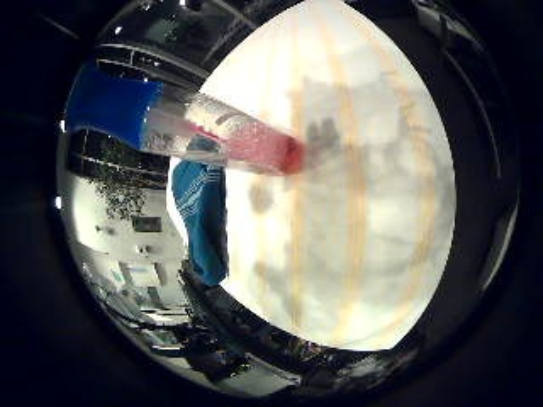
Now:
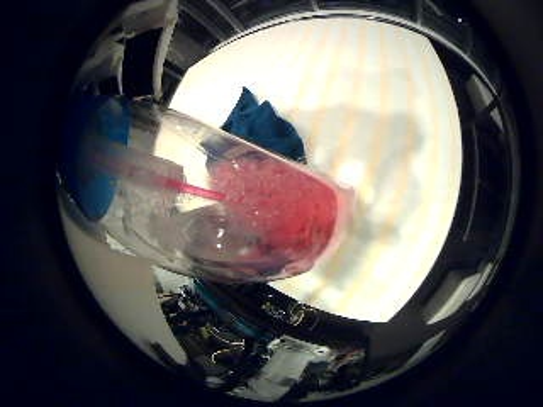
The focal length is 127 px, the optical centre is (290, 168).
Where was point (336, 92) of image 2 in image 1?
[238, 95]
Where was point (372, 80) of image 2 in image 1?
[262, 67]
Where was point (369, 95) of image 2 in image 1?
[257, 81]
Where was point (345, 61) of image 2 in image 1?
[247, 67]
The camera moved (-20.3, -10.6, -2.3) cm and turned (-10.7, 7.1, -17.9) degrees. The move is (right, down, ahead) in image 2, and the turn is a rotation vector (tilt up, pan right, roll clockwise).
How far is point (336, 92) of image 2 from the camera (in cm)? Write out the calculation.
In image 1: (238, 95)
Lens distortion: too large to triangulate
Depth ~ 25.8 cm
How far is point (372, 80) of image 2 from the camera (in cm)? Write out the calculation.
In image 1: (262, 67)
Lens distortion: too large to triangulate
Depth ~ 22.8 cm
